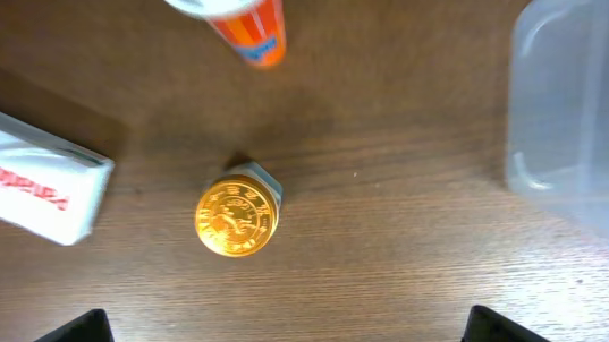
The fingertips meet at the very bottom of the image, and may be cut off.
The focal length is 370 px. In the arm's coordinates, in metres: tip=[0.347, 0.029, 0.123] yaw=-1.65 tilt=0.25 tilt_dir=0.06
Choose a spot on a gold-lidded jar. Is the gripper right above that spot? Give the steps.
Gold-lidded jar: at (238, 207)
Spot straight below the gripper: (298, 207)
Error right in the picture ≈ -0.027 m
Error up in the picture ≈ 0.011 m
Picture right, in the arm's axes = (cos(yaw), sin(yaw)) = (cos(-1.65), sin(-1.65)) = (-0.079, -0.997)
Picture up, in the arm's axes = (-sin(yaw), cos(yaw)) = (0.997, -0.079)
Move = error right * picture right + error up * picture up = -0.027 * (-0.079, -0.997) + 0.011 * (0.997, -0.079) = (0.013, 0.026) m
New position = tip + move = (0.347, 0.029) + (0.013, 0.026) = (0.360, 0.055) m
Length of the move = sqrt(0.013^2 + 0.026^2) = 0.029 m
Lined up (within 0.02 m)? 0.029 >= 0.02, so no
